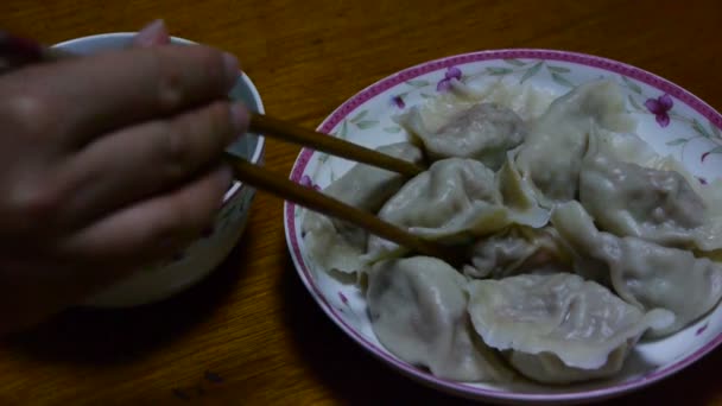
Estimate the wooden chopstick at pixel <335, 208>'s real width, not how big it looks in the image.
6 millimeters
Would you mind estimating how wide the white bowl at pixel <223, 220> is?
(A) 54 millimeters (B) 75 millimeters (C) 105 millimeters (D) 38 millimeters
C
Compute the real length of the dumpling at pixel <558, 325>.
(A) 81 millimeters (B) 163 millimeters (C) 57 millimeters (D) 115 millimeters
A
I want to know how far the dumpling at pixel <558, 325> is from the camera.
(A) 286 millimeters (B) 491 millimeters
B
